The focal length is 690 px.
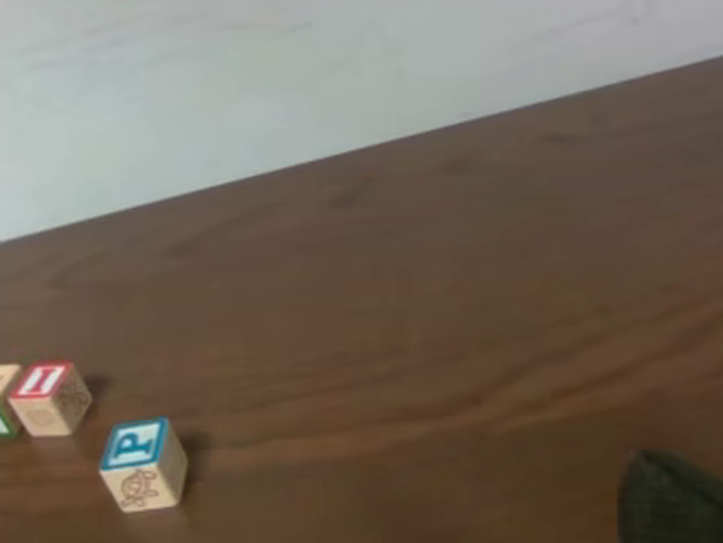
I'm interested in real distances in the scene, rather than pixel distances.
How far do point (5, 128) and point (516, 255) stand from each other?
0.471m

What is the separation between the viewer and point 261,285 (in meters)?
0.470

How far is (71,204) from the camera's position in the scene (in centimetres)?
64.3

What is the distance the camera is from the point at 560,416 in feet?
1.071

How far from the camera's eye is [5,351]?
468 millimetres

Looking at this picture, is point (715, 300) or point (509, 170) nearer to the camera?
point (715, 300)

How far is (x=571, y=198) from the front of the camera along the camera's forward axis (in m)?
0.478

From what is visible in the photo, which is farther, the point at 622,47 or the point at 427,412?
the point at 622,47

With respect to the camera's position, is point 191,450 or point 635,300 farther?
point 635,300

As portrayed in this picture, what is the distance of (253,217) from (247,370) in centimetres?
19.1

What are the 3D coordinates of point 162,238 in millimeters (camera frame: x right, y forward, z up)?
(-167, 560, 27)

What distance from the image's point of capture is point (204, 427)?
14.36 inches

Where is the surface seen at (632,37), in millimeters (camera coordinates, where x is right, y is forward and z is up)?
(224, 601, 196)

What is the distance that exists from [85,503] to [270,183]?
33.9cm

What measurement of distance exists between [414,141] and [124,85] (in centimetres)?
26.2

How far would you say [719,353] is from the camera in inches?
13.39

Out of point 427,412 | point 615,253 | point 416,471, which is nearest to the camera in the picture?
point 416,471

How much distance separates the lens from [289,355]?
0.400 meters

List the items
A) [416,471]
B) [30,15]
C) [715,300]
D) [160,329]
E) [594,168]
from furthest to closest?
[30,15] > [594,168] > [160,329] > [715,300] > [416,471]

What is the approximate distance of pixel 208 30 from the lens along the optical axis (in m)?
0.570

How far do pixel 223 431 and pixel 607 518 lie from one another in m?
0.184

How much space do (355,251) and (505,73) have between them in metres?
0.239

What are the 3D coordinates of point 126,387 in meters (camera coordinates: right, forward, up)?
(-0.143, 0.406, -0.070)
